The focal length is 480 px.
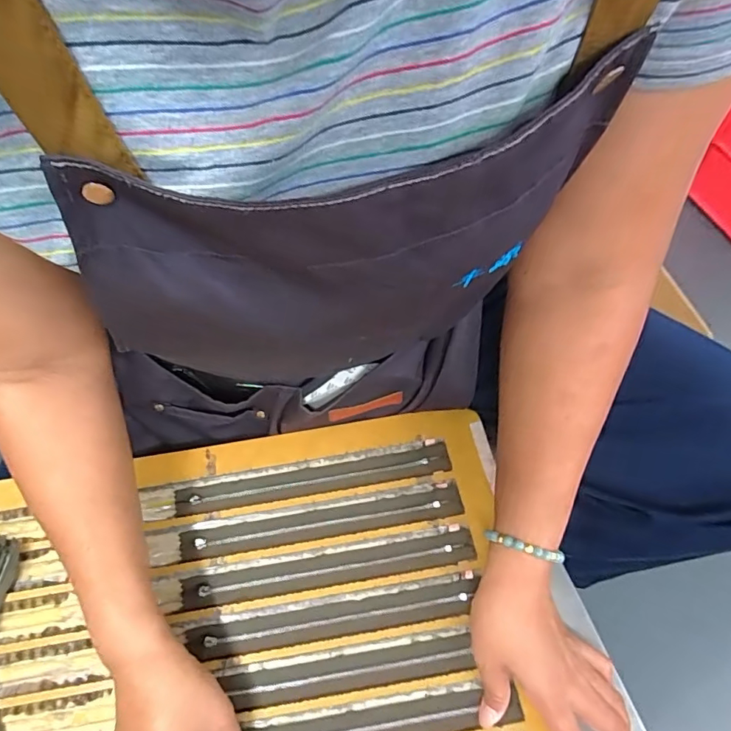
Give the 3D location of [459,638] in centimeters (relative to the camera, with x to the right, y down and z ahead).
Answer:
(7.7, 23.0, 39.0)

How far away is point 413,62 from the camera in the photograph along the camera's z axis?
19.8 centimetres

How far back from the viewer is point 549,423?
1.126ft

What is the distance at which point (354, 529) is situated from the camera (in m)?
0.425

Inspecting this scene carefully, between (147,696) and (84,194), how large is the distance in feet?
0.989

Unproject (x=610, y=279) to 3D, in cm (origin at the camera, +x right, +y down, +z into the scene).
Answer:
(14.5, -4.8, 32.7)

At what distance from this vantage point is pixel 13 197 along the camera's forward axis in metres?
0.194

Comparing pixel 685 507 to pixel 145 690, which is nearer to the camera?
pixel 145 690

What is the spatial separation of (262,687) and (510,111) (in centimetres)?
41.1

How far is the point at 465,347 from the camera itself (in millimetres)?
442

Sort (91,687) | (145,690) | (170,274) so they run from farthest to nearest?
1. (91,687)
2. (145,690)
3. (170,274)

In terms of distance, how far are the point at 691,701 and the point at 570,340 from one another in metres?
1.298

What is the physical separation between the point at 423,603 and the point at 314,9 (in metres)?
0.398

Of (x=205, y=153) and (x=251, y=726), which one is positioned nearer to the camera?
(x=205, y=153)

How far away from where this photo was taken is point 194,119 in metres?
0.194

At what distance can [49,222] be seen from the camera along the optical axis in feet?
0.673

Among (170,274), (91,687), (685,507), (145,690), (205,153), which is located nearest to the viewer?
(205,153)

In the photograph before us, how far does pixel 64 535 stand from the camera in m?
0.286

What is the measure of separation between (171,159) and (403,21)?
0.319 feet

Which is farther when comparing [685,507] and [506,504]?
[685,507]

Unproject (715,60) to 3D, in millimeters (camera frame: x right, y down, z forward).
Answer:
(142, -124, 243)

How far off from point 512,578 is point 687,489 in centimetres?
16.3

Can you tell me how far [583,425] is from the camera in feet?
1.148
